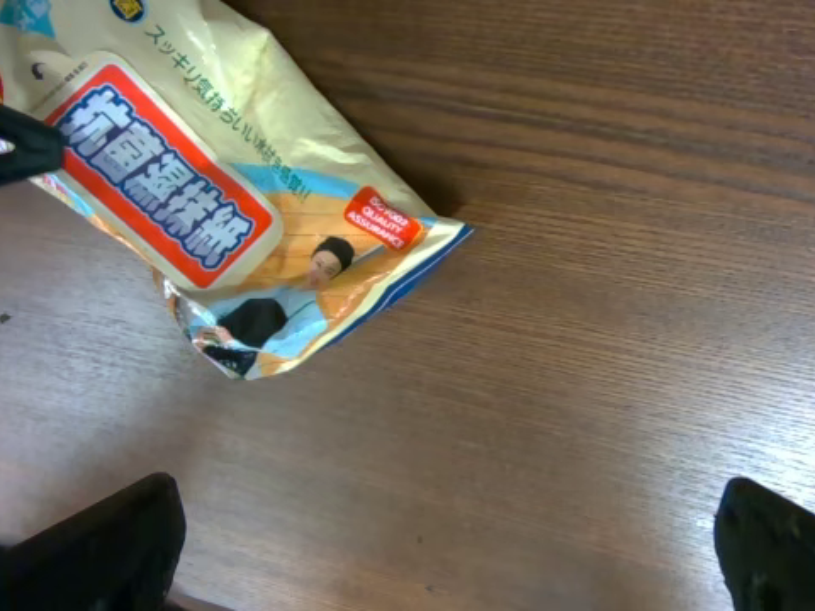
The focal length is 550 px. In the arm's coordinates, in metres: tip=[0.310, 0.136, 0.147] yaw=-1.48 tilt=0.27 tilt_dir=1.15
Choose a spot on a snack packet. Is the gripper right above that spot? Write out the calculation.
Snack packet: at (223, 172)
Spot straight below the gripper: (534, 282)
Offset right in the picture ≈ -0.127 m
Offset up in the picture ≈ 0.047 m
Picture right, in the arm's axes = (cos(yaw), sin(yaw)) = (cos(-1.48), sin(-1.48)) = (0.091, -0.996)
Picture up, in the arm's axes = (-sin(yaw), cos(yaw)) = (0.996, 0.091)
Move = offset right * picture right + offset up * picture up = -0.127 * (0.091, -0.996) + 0.047 * (0.996, 0.091) = (0.035, 0.131) m
New position = tip + move = (0.310, 0.136) + (0.035, 0.131) = (0.345, 0.267) m
Length of the move = sqrt(0.035^2 + 0.131^2) = 0.136 m
Lined up (within 0.02 m)? 0.136 >= 0.02, so no
